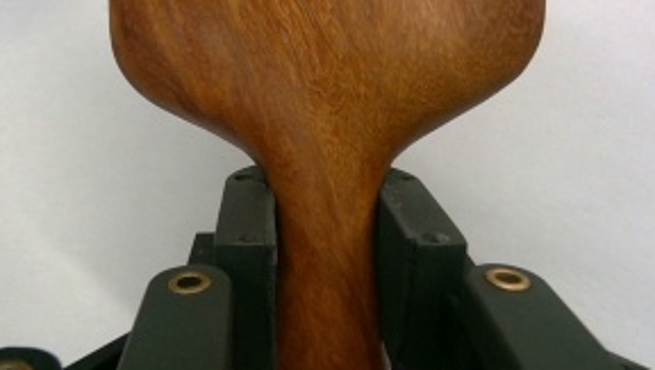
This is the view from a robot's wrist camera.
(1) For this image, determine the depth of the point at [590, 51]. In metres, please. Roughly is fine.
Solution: 0.25 metres
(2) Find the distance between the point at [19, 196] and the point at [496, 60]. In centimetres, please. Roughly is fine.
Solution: 16 centimetres
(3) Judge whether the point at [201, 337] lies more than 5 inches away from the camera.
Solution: No
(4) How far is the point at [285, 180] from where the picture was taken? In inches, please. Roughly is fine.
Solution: 4 inches
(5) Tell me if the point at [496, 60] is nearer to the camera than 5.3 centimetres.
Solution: No
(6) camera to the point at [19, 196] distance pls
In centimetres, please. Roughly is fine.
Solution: 17 centimetres
